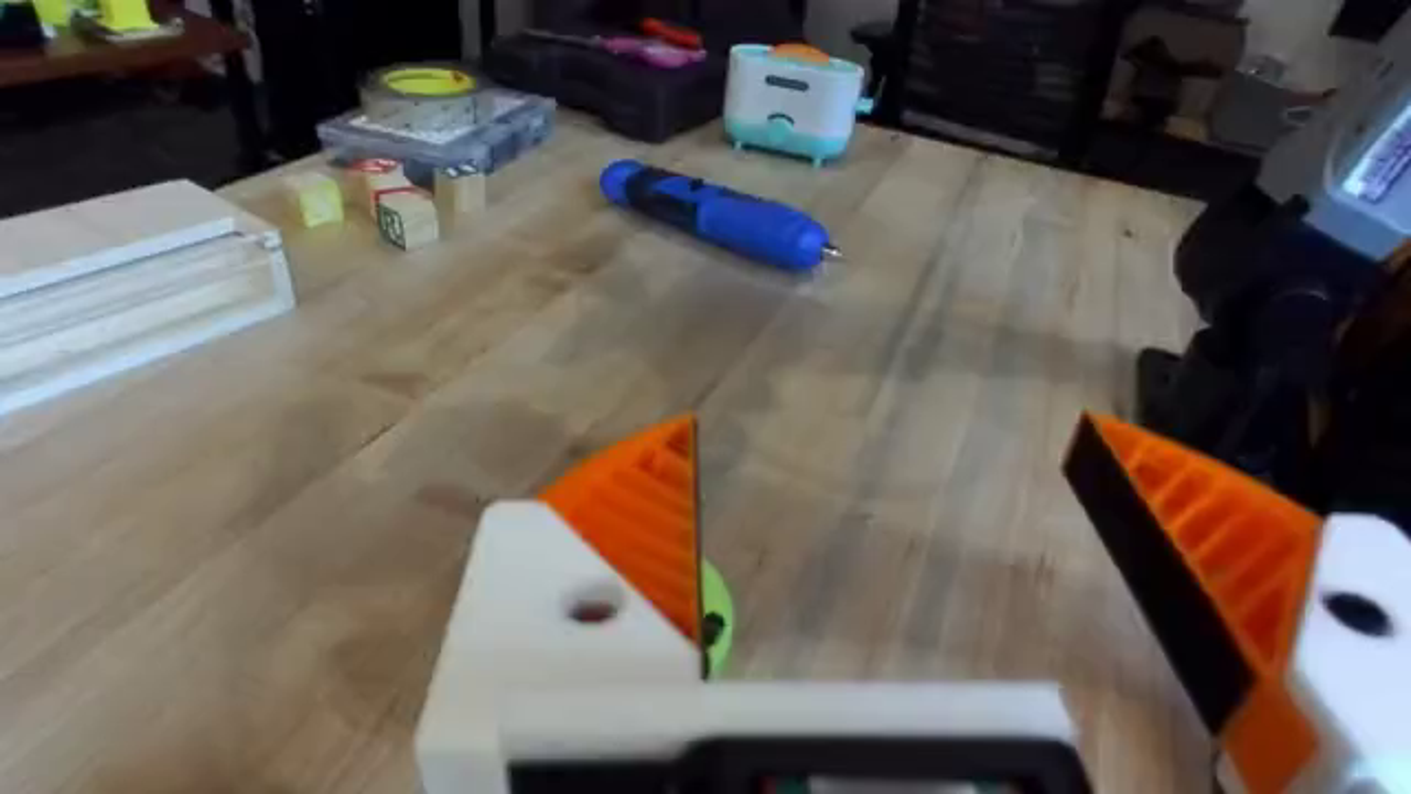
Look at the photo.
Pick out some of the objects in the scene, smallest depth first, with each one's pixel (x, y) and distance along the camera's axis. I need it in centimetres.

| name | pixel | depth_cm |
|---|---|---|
| green round object | [717, 603] | 33.0 |
| white wooden box | [95, 290] | 44.2 |
| wooden letter block | [406, 219] | 57.7 |
| wooden letter block | [314, 197] | 59.5 |
| blue electric screwdriver | [779, 234] | 60.2 |
| wooden letter block | [371, 177] | 61.2 |
| wooden letter block | [457, 190] | 63.4 |
| tape roll | [424, 98] | 68.3 |
| white toy toaster | [801, 100] | 79.3 |
| black tool case | [631, 98] | 80.2 |
| pink scissors | [655, 54] | 83.6 |
| black office chair | [1028, 78] | 172.3 |

